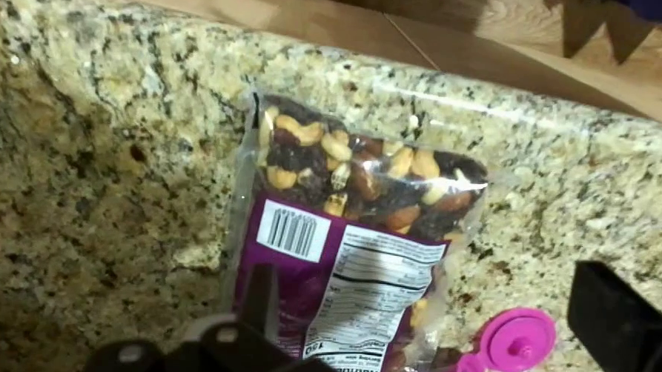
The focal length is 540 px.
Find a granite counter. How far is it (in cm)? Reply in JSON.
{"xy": [70, 185], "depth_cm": 31.9}
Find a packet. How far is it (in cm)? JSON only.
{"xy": [366, 260], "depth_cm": 28.8}
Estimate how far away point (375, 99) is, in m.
0.30
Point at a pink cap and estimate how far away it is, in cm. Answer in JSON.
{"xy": [517, 340], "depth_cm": 37.0}
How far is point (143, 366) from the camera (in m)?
0.10
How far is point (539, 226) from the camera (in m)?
0.34
